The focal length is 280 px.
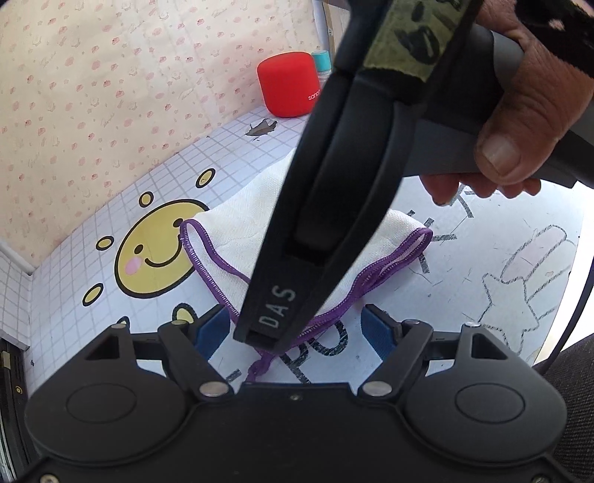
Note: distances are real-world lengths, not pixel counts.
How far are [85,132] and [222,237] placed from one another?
246 millimetres

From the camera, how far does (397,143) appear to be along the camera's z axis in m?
0.043

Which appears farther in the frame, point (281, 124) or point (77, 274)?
point (281, 124)

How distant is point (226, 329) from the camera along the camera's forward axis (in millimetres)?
132

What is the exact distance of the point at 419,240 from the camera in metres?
0.175

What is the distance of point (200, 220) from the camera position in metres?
0.215

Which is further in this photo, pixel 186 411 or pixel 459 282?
pixel 459 282

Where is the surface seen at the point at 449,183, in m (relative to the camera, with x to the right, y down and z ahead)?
(0.059, -0.023, 0.091)

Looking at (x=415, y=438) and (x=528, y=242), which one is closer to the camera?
(x=415, y=438)

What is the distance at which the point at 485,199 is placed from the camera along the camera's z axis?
0.659 ft

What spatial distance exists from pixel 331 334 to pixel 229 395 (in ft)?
0.377

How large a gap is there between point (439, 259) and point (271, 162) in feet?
0.634

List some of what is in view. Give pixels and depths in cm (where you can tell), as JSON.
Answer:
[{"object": "small teal-capped bottle", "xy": [320, 67]}, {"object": "towel", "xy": [237, 230], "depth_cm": 21.2}, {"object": "red cylinder", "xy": [287, 86], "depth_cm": 30.0}]

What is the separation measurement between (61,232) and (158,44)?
0.284m

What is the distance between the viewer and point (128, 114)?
10.84 inches

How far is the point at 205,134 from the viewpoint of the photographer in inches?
14.34

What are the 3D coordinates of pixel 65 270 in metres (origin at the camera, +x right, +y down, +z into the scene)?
(-0.285, 0.034, 0.255)

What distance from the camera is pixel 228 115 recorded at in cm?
37.0
